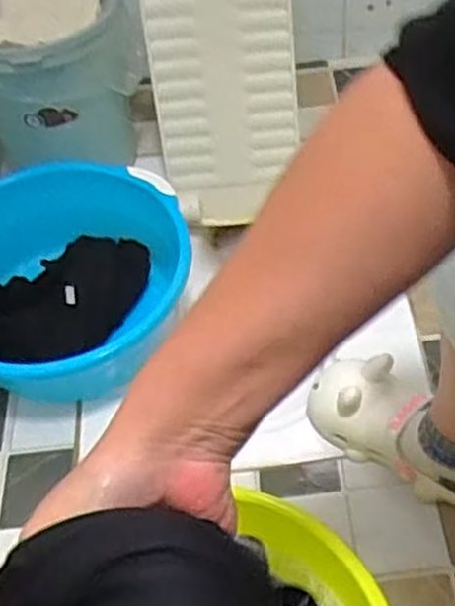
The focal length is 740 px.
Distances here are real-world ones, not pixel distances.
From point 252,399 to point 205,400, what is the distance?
2.1 cm

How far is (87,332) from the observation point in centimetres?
99.0

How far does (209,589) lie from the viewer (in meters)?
0.252

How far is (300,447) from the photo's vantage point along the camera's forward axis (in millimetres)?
884

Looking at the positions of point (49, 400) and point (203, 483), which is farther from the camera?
point (49, 400)

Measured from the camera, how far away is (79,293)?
3.261ft

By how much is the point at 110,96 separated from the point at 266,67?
9.33 inches

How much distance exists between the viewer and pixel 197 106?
113.9 centimetres

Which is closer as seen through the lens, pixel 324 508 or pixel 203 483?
pixel 203 483

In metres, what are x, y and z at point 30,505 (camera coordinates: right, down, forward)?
(-0.231, 0.238, 0.899)

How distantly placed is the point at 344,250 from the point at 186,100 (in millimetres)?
886

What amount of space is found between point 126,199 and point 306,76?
0.513 meters

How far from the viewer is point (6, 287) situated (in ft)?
3.573

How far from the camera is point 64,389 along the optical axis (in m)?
0.955

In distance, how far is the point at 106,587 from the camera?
0.258 meters

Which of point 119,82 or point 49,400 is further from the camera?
point 119,82

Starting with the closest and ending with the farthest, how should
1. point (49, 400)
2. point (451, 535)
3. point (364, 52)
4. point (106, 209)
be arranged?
point (451, 535)
point (49, 400)
point (106, 209)
point (364, 52)

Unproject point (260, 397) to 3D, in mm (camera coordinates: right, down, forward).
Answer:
(15, 42, 334)

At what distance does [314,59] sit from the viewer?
137.9cm

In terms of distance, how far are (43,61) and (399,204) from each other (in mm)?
798

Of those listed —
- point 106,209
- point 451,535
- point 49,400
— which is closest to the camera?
point 451,535

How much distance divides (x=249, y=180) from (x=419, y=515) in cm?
59.7

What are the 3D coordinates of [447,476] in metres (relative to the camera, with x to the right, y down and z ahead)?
(0.241, 0.190, 0.801)
